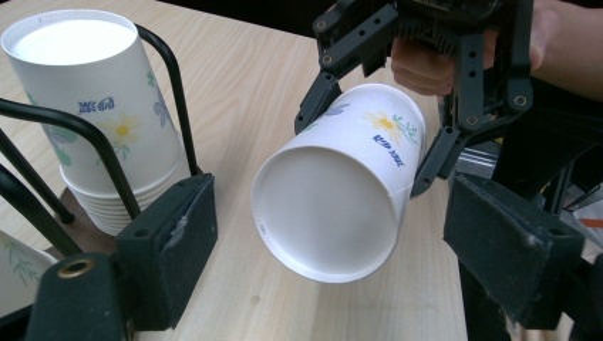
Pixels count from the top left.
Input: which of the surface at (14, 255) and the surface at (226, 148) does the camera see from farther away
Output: the surface at (226, 148)
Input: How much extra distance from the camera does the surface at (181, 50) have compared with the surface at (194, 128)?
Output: about 9.2 cm
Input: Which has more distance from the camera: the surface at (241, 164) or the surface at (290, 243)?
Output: the surface at (241, 164)
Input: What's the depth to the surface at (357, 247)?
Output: about 10.6 cm
